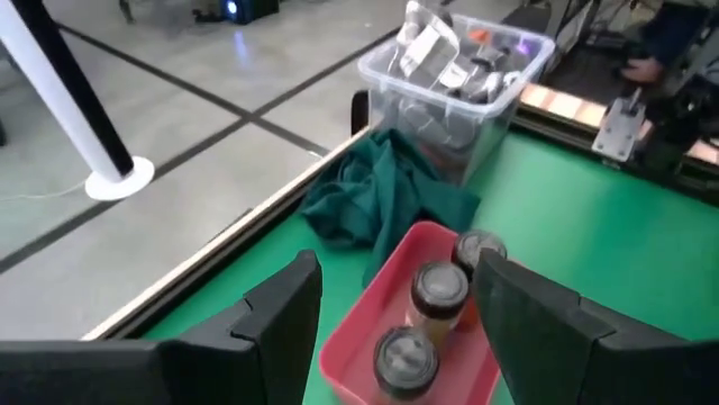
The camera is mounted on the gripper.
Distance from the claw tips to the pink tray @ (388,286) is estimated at 26 centimeters.
